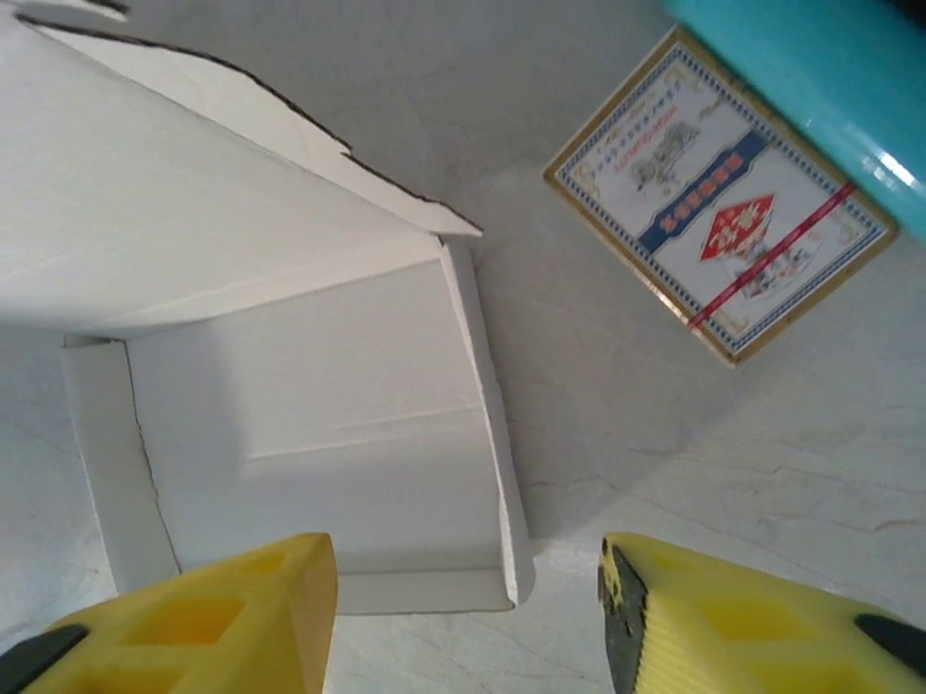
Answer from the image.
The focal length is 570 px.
If the gripper swept sideways toward the teal tube, which of its sides, right or left, would the gripper reach first, as seen from the camera?
left
Coming at the teal tube from the side opposite the gripper: is that from the right or left in the image?
right
